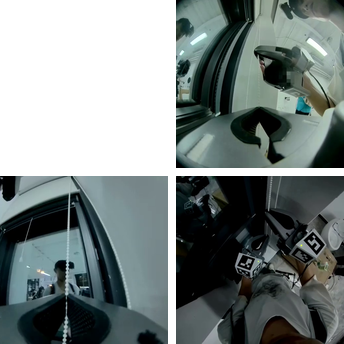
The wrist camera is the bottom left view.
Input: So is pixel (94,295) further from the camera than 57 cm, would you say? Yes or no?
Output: No.
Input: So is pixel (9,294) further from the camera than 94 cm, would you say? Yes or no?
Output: No.
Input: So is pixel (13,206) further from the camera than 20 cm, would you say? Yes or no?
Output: Yes.
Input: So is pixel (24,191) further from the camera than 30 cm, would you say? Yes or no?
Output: Yes.
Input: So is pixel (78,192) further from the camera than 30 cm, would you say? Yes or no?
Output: Yes.
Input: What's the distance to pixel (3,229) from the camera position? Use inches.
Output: Pixel (3,229) sits about 15.0 in away.
